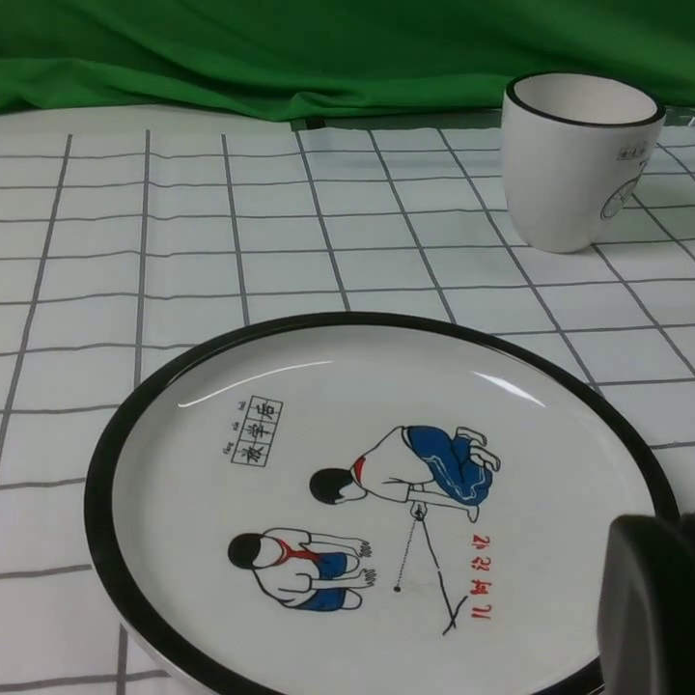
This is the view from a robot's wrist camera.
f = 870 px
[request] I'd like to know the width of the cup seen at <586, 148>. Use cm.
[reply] 6.9 centimeters.
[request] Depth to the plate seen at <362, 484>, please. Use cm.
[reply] 30.9 centimeters.
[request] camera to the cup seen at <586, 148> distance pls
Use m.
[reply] 0.414 meters.
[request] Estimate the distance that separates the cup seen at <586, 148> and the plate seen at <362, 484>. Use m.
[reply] 0.209 meters.
